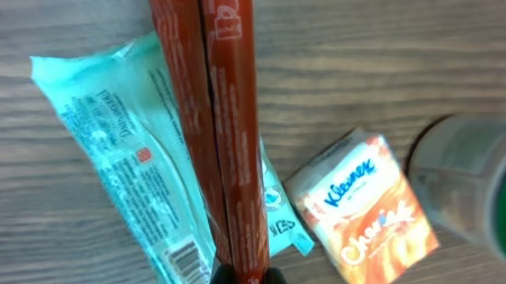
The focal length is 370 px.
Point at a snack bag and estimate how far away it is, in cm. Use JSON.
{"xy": [350, 189], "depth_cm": 17.1}
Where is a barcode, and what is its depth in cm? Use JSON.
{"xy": [192, 271], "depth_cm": 16.2}
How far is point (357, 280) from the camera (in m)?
0.184
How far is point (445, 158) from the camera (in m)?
0.178
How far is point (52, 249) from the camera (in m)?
0.168
